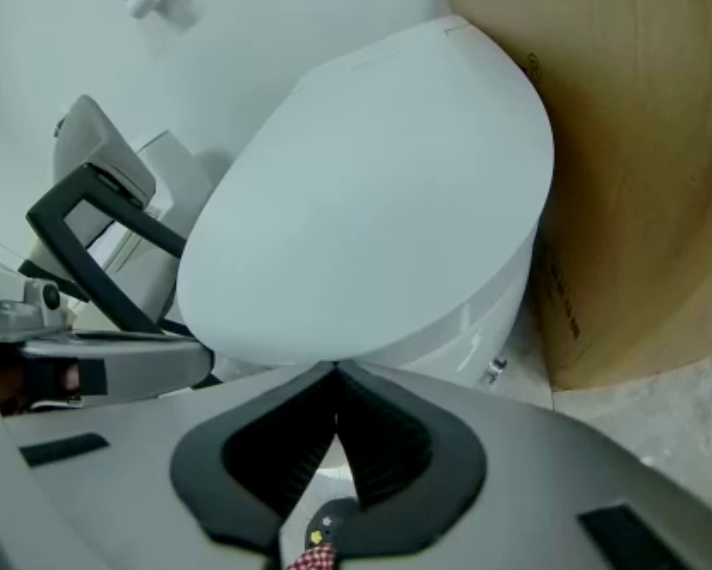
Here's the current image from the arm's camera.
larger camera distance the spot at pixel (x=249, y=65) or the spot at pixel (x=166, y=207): spot at pixel (x=166, y=207)
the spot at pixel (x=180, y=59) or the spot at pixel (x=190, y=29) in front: spot at pixel (x=190, y=29)
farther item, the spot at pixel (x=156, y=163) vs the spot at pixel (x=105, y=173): spot at pixel (x=156, y=163)
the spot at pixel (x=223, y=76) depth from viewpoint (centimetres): 66
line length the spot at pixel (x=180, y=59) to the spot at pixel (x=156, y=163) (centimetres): 41
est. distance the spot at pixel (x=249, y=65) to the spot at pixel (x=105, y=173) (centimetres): 71
